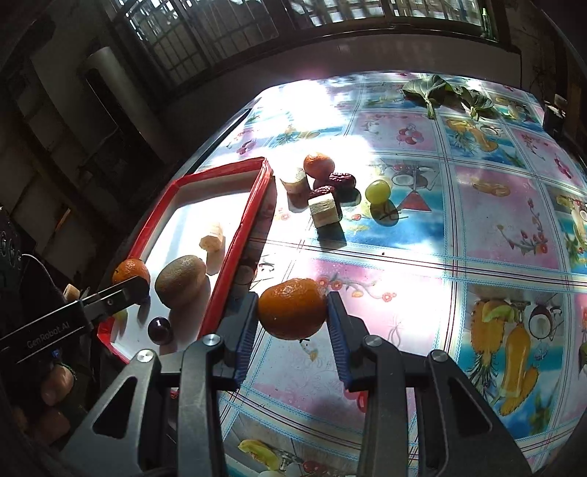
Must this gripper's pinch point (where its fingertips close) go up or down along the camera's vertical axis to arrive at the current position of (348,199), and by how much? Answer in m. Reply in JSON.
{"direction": "up", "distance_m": 0.081}

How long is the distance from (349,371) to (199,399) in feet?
0.16

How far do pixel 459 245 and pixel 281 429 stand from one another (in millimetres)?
206

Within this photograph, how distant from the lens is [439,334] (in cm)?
12.6

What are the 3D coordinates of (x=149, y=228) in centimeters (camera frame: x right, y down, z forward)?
(-22.9, -2.2, 31.3)

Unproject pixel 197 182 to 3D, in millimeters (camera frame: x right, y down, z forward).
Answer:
(-158, -101, 351)

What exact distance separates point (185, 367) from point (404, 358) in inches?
3.10

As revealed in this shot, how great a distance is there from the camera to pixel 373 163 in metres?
0.25

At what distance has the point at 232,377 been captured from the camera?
0.06m

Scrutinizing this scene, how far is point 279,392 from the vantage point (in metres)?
0.14

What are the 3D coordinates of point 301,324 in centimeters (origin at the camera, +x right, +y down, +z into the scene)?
(0.5, 4.0, 10.5)

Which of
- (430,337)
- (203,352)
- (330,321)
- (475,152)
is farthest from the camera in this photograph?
(475,152)

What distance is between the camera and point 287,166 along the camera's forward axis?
1.008ft

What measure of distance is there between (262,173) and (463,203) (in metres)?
0.23

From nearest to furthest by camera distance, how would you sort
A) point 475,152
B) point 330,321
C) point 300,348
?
point 330,321, point 300,348, point 475,152

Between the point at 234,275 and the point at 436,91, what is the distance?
46.1 cm

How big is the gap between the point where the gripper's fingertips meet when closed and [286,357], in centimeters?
6.0

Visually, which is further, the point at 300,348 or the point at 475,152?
the point at 475,152

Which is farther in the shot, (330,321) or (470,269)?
(470,269)

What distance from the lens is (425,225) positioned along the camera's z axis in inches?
7.07

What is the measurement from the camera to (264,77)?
3.844ft

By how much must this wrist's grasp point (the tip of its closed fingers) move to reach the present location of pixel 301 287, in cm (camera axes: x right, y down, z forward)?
(0.4, -1.4, -1.8)

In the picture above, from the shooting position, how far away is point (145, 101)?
1.31 m

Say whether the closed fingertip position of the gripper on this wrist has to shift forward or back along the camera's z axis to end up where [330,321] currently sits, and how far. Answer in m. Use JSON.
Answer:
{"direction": "back", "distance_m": 0.027}

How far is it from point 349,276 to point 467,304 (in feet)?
0.34

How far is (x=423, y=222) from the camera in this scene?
182mm

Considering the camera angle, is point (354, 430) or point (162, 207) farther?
point (162, 207)
